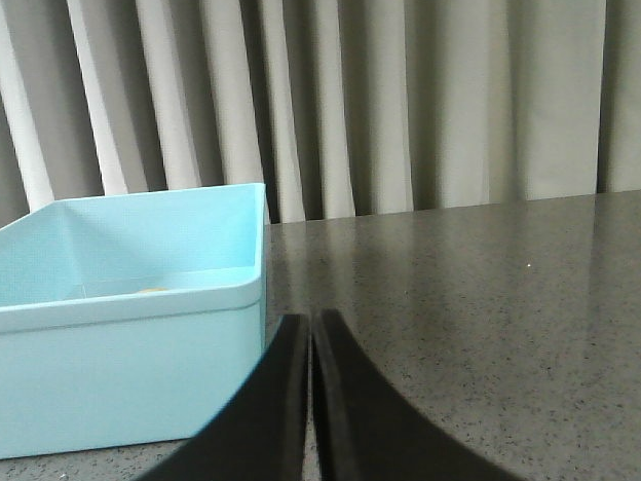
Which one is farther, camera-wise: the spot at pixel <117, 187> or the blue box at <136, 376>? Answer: spot at pixel <117, 187>
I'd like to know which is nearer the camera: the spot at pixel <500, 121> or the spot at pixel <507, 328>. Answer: spot at pixel <507, 328>
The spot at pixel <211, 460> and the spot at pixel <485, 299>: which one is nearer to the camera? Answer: spot at pixel <211, 460>
